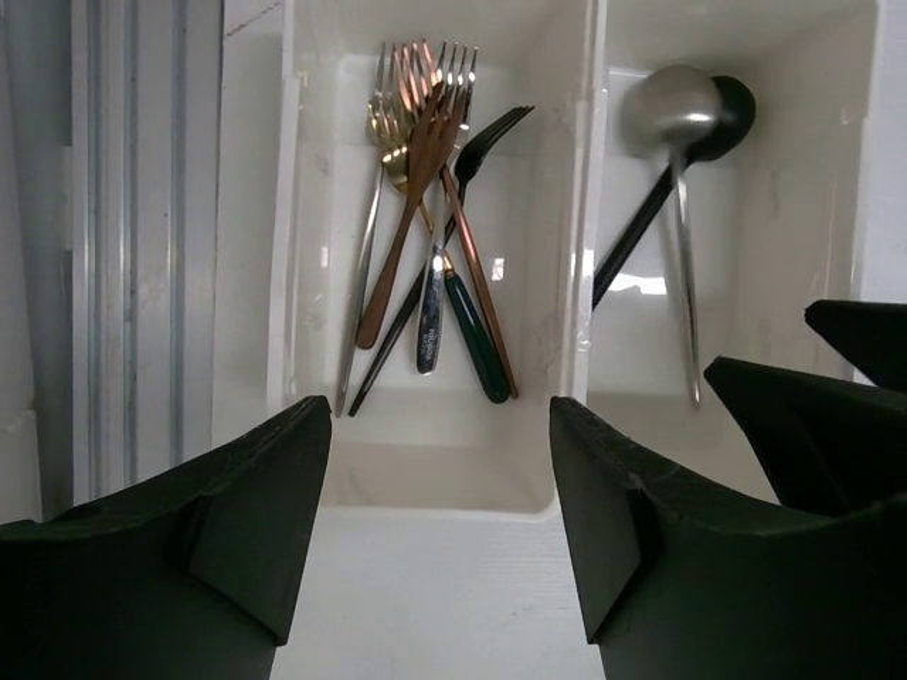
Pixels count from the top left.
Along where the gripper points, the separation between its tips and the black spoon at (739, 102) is 23 cm.
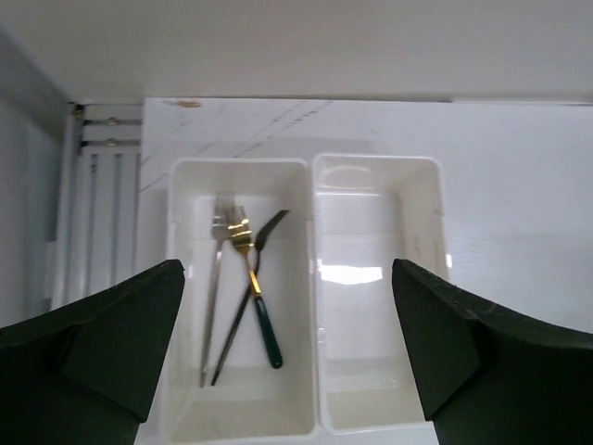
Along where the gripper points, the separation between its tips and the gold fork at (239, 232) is 19 cm.
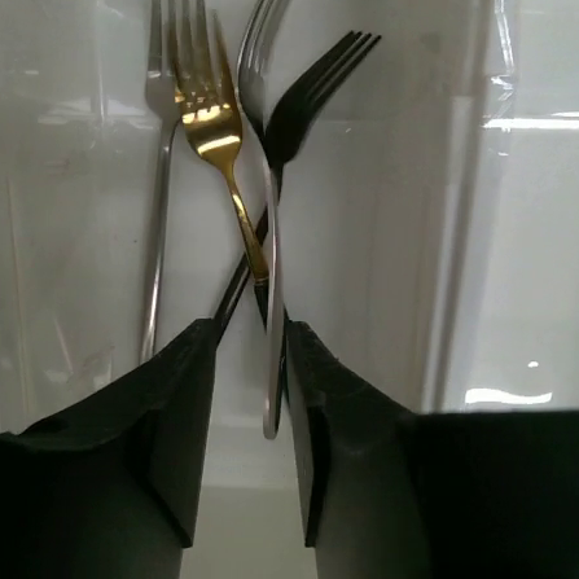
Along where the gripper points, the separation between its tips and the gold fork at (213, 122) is 10 cm.
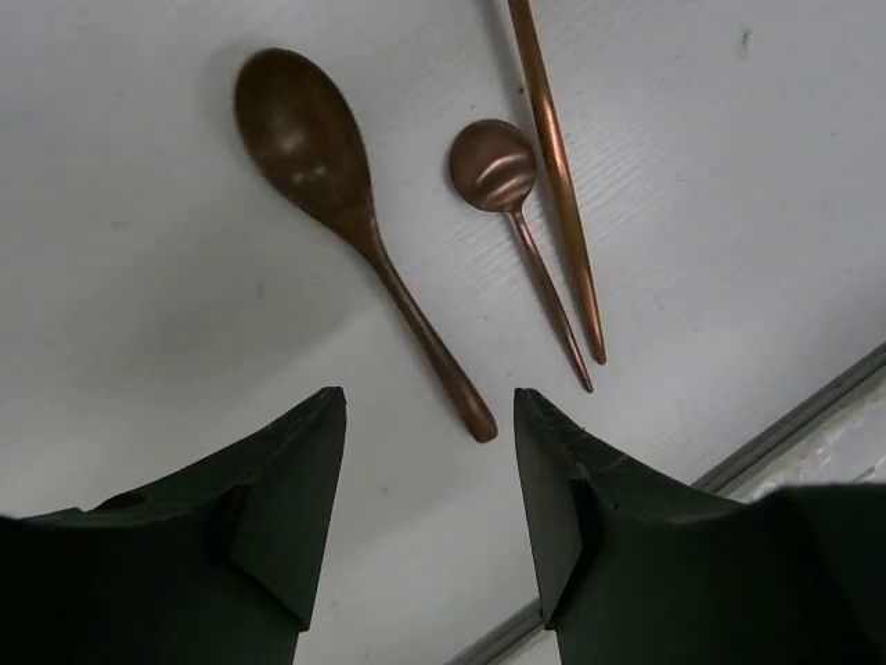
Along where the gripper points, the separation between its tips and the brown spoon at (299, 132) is 6 cm.
